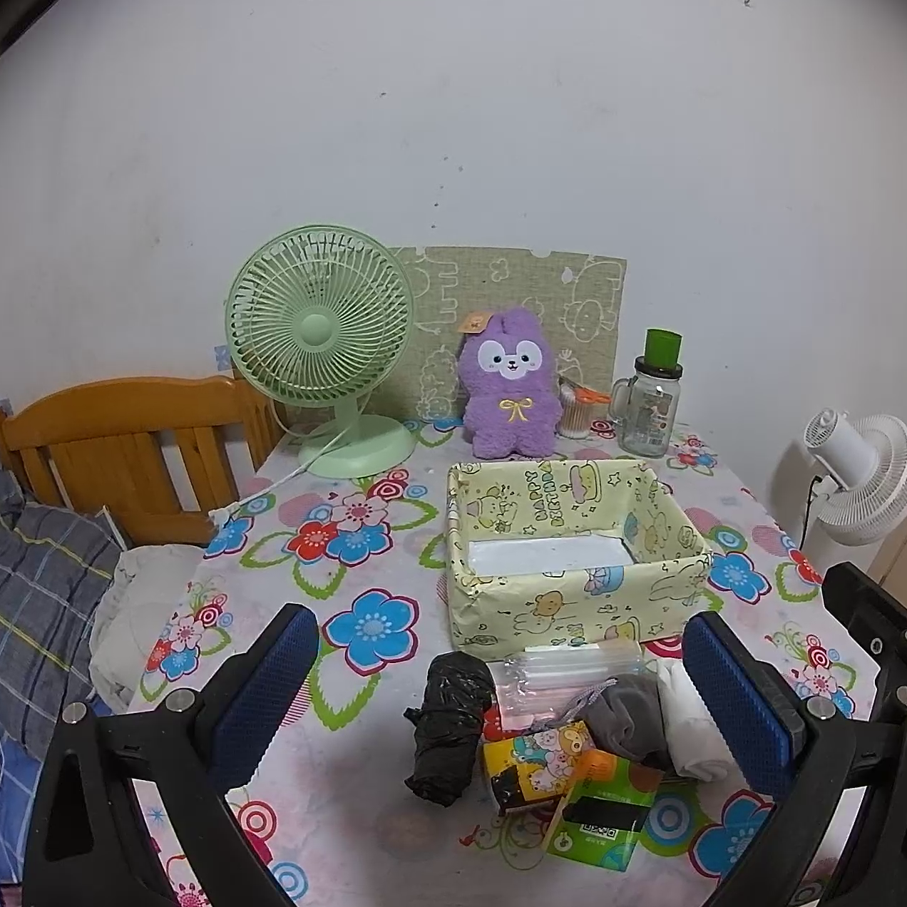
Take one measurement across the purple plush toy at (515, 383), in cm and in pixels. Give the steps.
Real size: about 12.8 cm
Endpoints: (466, 389), (555, 379)
Size in pixels = sqrt((555 - 466)^2 + (389 - 379)^2) = 90 px
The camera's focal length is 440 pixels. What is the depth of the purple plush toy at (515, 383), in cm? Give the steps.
Distance from the camera = focal length * real size / size in pixels = 440 * 12.8 / 90 = 62.6 cm
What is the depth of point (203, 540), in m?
0.767
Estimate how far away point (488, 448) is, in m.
0.612
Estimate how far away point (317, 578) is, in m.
0.404
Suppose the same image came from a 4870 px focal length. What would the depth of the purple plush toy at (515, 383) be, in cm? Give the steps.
Distance from the camera = focal length * real size / size in pixels = 4870 * 12.8 / 90 = 692.6 cm
